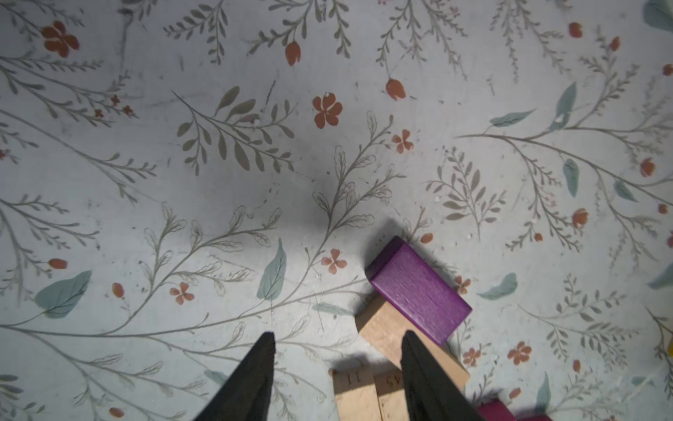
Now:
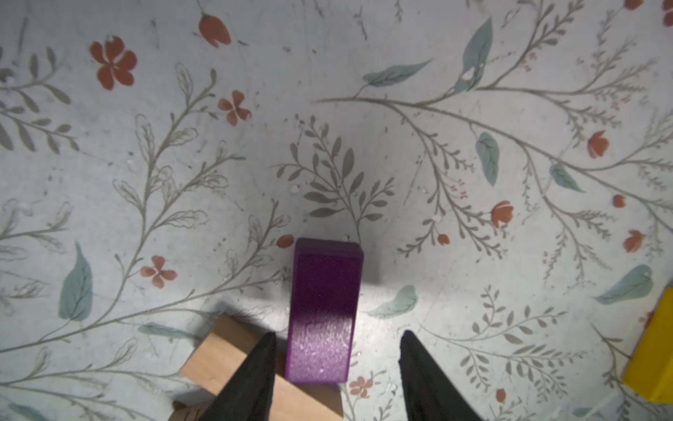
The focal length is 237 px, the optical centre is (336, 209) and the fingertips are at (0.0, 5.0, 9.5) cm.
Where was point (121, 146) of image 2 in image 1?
[322, 167]
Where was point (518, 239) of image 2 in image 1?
[591, 237]
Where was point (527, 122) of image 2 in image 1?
[598, 152]
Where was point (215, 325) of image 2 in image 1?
[370, 304]
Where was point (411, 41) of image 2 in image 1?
[523, 96]
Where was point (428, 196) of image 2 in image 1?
[529, 204]
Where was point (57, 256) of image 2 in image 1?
[264, 249]
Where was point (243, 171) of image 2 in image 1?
[403, 185]
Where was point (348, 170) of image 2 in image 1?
[475, 185]
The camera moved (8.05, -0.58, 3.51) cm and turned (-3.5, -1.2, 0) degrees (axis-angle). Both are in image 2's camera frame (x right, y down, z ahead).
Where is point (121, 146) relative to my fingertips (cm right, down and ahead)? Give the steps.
Match in image 1: (322, 167)
Lens distortion: small
Corrected for the turn = (322, 167) rotated by (3.5, 1.2, 0) degrees = (327, 152)
Disparity in x = 327 - 121 = 206 px
Pixels from centre = 327 - 336 = -9 px
Depth = (focal length · move right - pixels from centre · move ahead) / disparity = (237 · 8.05 - (-9) · 3.51) / 206 = (1907.85 - (-31.59)) / 206 = 1939.44 / 206 = 9.4 cm
Right of the camera = (x - centre x) · depth / focal length = (121 - 336) · 9.4 / 237 = -8.5 cm
Down from the camera = (y - centre y) · depth / focal length = (146 - 209) · 9.4 / 237 = -2.5 cm
Offset = (right, down, depth) - fingertips = (-8.5, -2.5, 9.4) - (0.0, 5.0, 9.5) = (-8.5, -7.5, -0.1) cm
Between the fingers? no
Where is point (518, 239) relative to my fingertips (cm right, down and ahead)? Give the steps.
Match in image 1: (591, 237)
Lens distortion: small
Corrected for the turn = (591, 237) rotated by (3.5, 1.2, 0) degrees = (601, 223)
Disparity in x = 601 - 518 = 83 px
Pixels from centre = 601 - 336 = 265 px
Depth = (focal length · move right - pixels from centre · move ahead) / disparity = (237 · 8.05 - 265 · 3.51) / 83 = (1907.85 - 930.15) / 83 = 977.7 / 83 = 11.8 cm
Right of the camera = (x - centre x) · depth / focal length = (518 - 336) · 11.8 / 237 = 9.1 cm
Down from the camera = (y - centre y) · depth / focal length = (239 - 209) · 11.8 / 237 = 1.5 cm
Offset = (right, down, depth) - fingertips = (9.1, 1.5, 11.8) - (0.0, 5.0, 9.5) = (9.1, -3.5, 2.3) cm
Between the fingers? no
